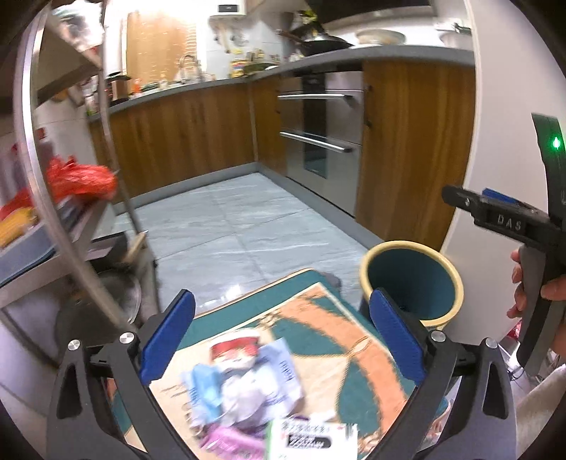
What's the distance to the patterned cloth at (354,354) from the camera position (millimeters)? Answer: 312 millimeters, roughly.
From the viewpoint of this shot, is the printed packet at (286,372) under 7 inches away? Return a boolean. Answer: false
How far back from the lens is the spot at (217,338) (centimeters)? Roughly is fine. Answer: Roughly 33 centimeters from the viewpoint.
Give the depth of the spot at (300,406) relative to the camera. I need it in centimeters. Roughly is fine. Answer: Somewhere near 25 centimeters.
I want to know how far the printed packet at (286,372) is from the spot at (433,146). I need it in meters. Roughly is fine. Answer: That's roughly 0.64 meters.
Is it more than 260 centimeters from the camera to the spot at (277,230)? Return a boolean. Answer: false
